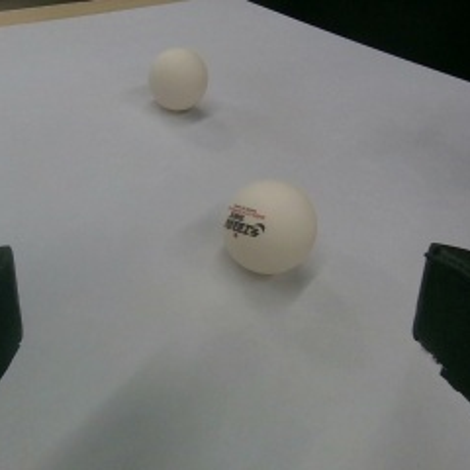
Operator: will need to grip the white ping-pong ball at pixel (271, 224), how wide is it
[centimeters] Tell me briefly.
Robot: 3.6 centimetres, roughly.
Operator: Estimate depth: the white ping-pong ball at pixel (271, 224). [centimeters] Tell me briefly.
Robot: Maybe 16.5 centimetres.
